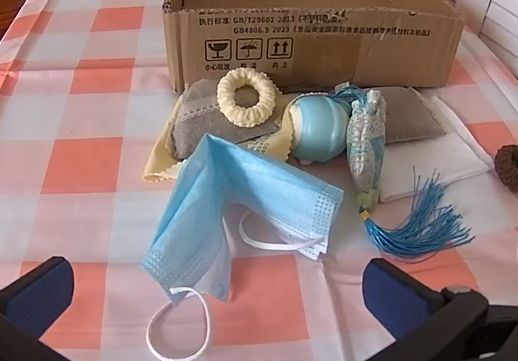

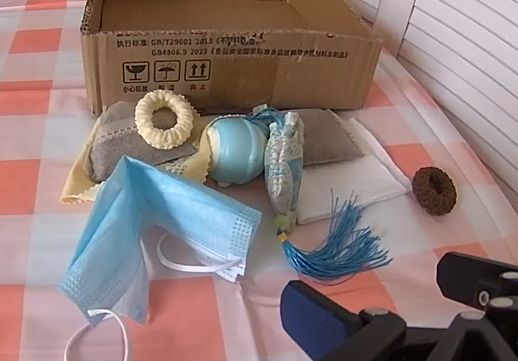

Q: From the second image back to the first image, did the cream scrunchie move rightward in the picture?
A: yes
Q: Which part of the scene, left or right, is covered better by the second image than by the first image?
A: right
